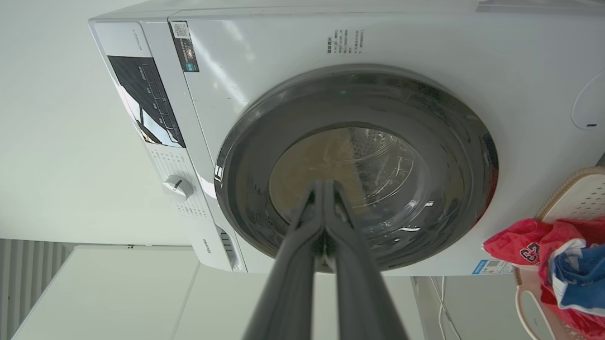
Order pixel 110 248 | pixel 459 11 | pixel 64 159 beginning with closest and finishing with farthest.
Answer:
pixel 459 11
pixel 64 159
pixel 110 248

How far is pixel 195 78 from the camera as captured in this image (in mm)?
408

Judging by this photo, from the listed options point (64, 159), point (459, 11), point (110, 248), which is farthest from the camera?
point (110, 248)

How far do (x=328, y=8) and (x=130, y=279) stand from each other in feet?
5.684

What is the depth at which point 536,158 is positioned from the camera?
1.479 ft

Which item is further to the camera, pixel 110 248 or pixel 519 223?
pixel 110 248

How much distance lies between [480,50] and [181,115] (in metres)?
0.444

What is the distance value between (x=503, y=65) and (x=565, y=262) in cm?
32.9

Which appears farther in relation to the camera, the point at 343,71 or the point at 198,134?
the point at 198,134

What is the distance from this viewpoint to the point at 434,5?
1.172 feet

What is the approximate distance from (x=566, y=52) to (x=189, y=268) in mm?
1736

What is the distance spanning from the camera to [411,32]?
0.344 meters

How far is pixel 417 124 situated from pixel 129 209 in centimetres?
156.5

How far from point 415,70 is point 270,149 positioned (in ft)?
0.797

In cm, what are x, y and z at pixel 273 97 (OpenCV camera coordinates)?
(-3.9, -9.6, 37.3)

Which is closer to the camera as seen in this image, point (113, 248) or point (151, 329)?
point (151, 329)

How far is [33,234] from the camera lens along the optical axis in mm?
1693

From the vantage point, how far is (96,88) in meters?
1.068

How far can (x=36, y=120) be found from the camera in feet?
3.840

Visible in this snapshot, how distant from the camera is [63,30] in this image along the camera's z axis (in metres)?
0.941

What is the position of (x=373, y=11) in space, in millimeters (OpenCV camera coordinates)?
(87, -196, 338)

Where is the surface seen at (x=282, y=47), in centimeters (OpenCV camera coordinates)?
(-2.6, -16.1, 36.9)

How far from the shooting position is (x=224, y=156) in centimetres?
43.6
